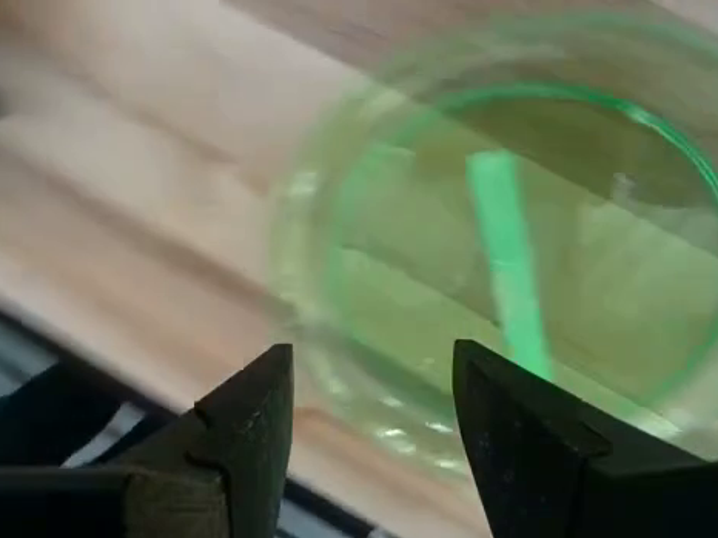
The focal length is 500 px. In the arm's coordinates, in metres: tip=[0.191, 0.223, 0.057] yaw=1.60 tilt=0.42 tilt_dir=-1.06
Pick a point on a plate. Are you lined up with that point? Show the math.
Plate: at (516, 247)
Where the gripper would land: (439, 234)
Error right in the picture ≈ 0.024 m
Error up in the picture ≈ -0.001 m
Picture right, in the arm's axes = (cos(yaw), sin(yaw)) = (cos(1.60), sin(1.60)) = (-0.029, 1.000)
Picture up, in the arm's axes = (-sin(yaw), cos(yaw)) = (-1.000, -0.029)
Move = error right * picture right + error up * picture up = 0.024 * (-0.029, 1.000) + (-0.001) * (-1.000, -0.029) = (0.000, 0.024) m
Goal = tip + move = (0.191, 0.223) + (0.000, 0.024) = (0.191, 0.247) m
Distance to move = sqrt(0.000^2 + 0.024^2) = 0.024 m
Lined up (within 0.02 m)? 0.024 >= 0.02, so no
